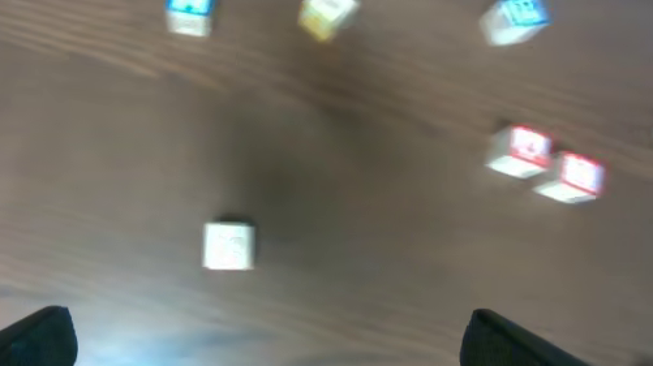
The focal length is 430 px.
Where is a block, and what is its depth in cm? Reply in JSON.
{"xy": [515, 18], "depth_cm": 36.1}
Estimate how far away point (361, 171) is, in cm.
34.7
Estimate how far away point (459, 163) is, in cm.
35.8
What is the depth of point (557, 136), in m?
0.37
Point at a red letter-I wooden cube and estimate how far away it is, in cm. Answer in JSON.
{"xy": [572, 179], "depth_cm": 33.2}
